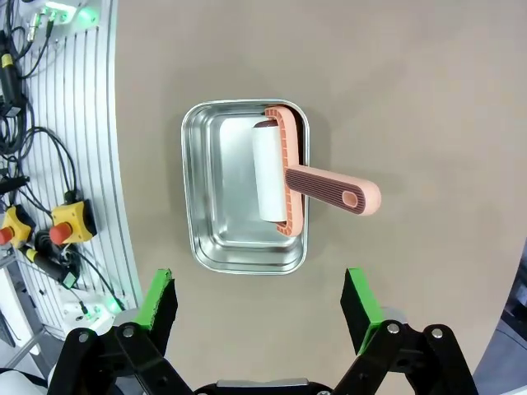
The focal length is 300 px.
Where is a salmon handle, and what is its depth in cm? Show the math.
Location: (331, 188)
Opposite edges: (329, 204), (336, 173)
Size in the image = √((336 - 329)² + (204 - 173)²) = 32 px
Physical size ≈ 2.4 cm
Depth = focal length · physical size / size in the image = 300 · 2.4 / 32 = 22.5 cm
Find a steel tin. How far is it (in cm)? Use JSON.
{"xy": [215, 193], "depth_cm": 35.7}
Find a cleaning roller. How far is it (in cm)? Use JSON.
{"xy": [267, 171], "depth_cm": 30.2}
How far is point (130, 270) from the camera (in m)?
0.590
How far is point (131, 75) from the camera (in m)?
0.331
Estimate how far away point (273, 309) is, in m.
0.400
